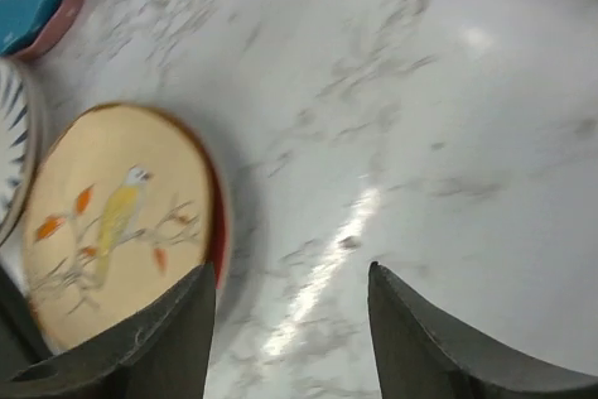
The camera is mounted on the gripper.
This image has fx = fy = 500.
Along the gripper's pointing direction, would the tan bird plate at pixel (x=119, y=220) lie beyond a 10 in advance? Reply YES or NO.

NO

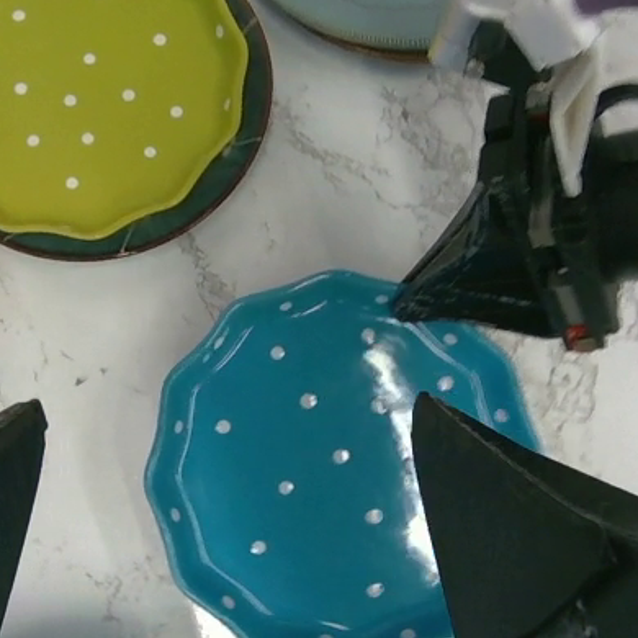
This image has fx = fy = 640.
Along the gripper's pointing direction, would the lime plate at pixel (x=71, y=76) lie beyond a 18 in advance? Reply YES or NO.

NO

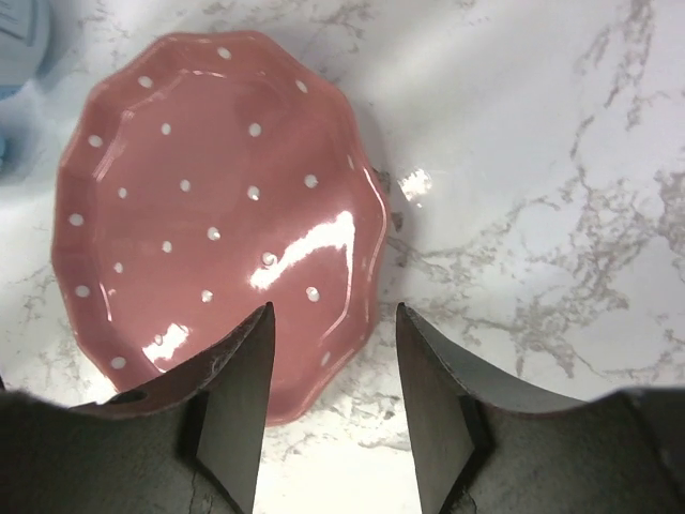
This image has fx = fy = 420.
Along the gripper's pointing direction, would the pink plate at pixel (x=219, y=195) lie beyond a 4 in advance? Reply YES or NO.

NO

